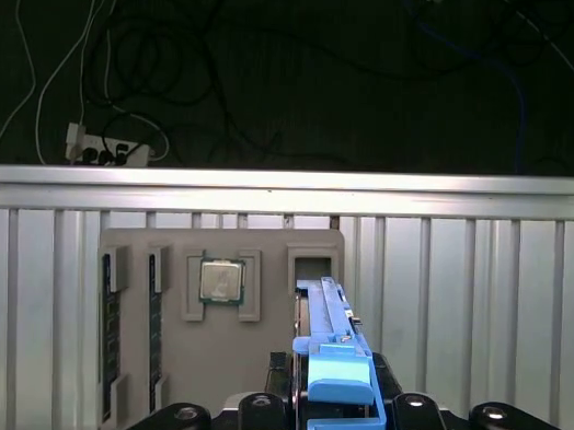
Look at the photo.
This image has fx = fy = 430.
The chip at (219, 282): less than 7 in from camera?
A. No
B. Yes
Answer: A
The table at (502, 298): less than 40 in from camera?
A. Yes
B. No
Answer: A
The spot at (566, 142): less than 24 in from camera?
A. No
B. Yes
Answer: A
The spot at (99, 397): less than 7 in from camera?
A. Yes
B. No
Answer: B
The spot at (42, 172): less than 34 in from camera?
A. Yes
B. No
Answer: A
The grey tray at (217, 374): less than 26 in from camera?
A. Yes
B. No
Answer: A
